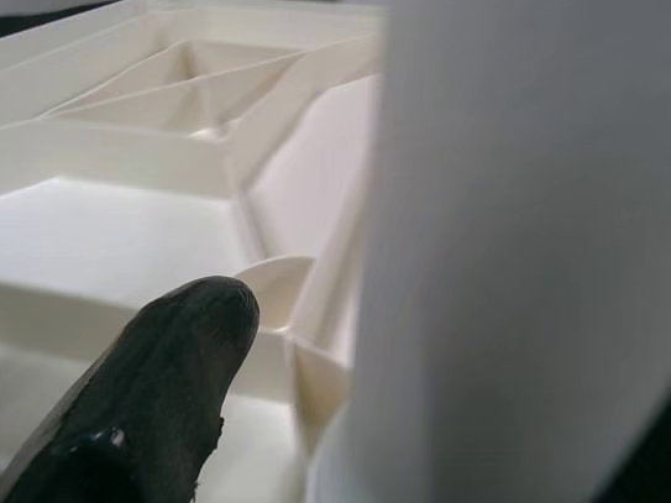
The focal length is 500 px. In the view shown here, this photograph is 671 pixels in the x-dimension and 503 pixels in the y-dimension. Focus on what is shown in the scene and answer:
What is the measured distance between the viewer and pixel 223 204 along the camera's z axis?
225mm

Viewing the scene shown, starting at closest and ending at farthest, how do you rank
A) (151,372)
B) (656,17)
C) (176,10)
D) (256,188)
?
(656,17) → (151,372) → (256,188) → (176,10)

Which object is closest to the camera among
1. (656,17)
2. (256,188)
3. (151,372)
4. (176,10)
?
(656,17)

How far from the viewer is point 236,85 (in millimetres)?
303

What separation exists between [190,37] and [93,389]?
370 millimetres

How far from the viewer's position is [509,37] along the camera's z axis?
4.2 cm

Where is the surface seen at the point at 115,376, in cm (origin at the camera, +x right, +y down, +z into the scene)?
(-2.8, 1.6, 6.5)

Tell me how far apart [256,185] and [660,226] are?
19.5 cm

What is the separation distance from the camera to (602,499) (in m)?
0.064

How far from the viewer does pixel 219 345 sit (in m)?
0.081

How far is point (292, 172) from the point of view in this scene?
0.793 ft

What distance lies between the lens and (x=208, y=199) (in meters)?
0.230

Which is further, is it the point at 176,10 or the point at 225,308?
the point at 176,10

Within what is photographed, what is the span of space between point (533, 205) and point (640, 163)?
0.010 metres

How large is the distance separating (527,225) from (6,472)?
0.209ft

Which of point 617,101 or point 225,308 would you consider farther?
point 225,308

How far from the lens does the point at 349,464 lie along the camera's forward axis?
0.220 feet

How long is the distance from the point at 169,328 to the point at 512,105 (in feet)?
0.179

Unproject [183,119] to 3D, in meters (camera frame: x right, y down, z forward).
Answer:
(-0.084, -0.073, 0.280)

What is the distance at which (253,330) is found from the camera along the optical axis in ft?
0.312

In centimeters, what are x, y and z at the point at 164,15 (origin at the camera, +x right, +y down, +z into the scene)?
(-13.6, -18.8, 40.2)

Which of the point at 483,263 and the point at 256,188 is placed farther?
the point at 256,188
